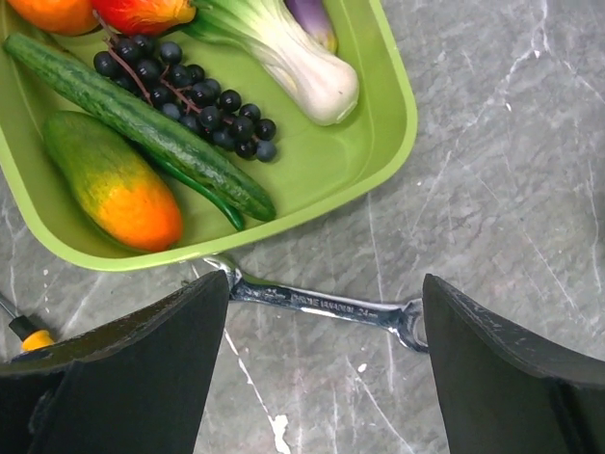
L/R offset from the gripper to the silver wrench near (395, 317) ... 51 millimeters to the right
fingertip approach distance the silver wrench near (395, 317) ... 90 millimeters
